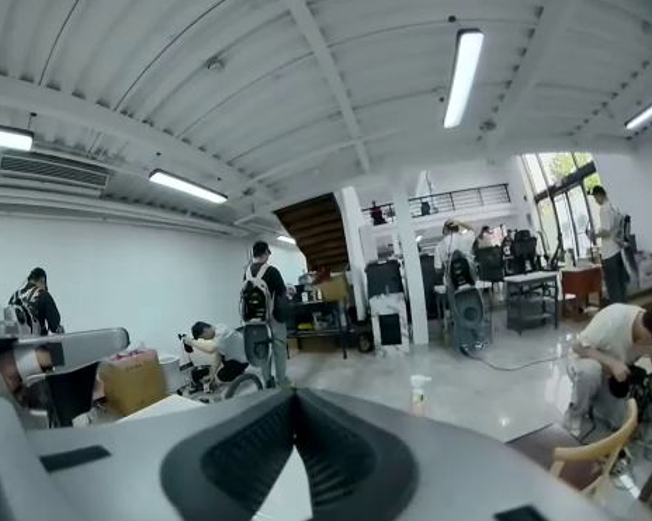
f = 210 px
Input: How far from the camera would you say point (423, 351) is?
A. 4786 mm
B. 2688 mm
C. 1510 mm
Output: B
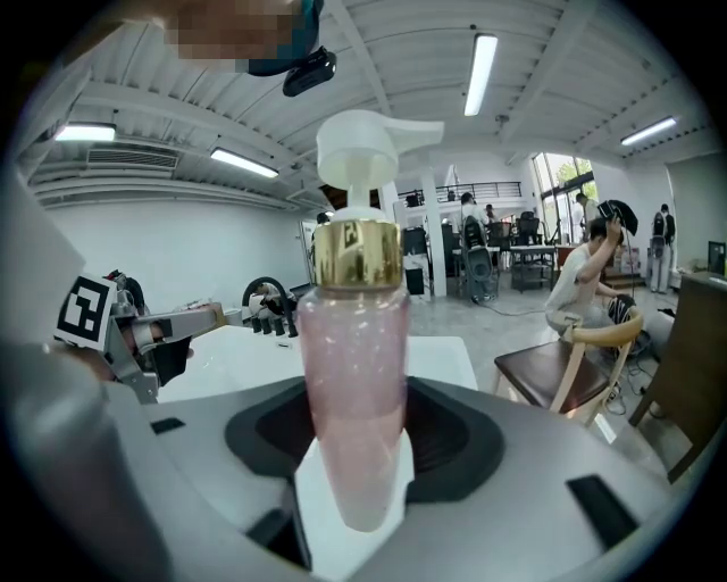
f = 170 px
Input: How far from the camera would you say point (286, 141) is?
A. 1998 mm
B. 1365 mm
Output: A
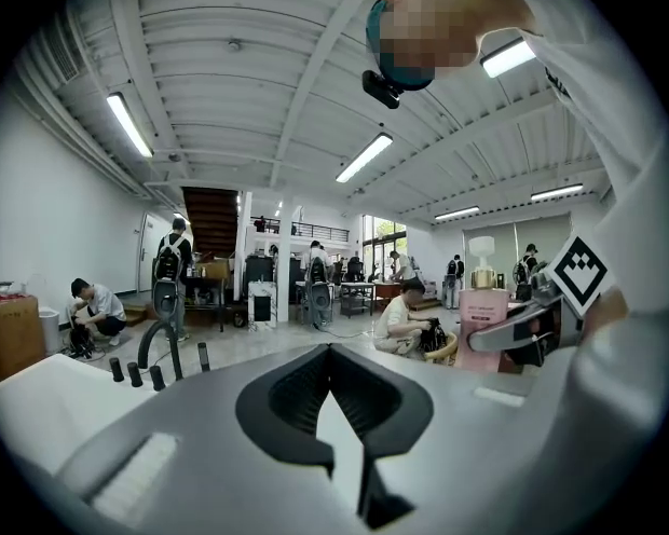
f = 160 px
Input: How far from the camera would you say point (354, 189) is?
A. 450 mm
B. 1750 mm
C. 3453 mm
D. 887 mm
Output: C
